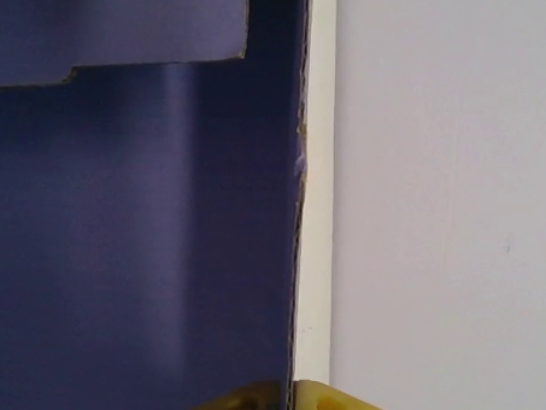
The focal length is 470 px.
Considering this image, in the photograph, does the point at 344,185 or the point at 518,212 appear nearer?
the point at 518,212

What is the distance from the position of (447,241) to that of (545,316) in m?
0.113

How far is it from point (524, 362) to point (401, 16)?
0.353 meters

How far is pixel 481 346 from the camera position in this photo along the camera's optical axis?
457mm

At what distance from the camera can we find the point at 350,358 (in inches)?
20.56

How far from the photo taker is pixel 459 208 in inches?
17.59

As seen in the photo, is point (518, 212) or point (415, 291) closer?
point (518, 212)

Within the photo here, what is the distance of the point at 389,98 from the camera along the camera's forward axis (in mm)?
462

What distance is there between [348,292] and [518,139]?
0.227 metres

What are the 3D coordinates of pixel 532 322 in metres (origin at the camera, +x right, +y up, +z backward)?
(0.247, -0.112, -0.433)

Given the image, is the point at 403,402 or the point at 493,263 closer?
the point at 493,263

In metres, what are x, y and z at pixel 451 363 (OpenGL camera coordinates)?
(0.185, -0.165, -0.473)

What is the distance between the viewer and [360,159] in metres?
0.483

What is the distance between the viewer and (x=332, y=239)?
50.7cm

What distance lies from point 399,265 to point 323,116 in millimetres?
171

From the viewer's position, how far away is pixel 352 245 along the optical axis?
0.499m

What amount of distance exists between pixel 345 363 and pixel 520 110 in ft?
1.046

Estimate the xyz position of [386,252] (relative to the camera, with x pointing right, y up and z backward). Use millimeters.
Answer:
(118, -50, -485)

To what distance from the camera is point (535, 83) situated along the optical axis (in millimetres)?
406

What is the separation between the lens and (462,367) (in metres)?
0.468

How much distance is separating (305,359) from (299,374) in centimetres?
1.8
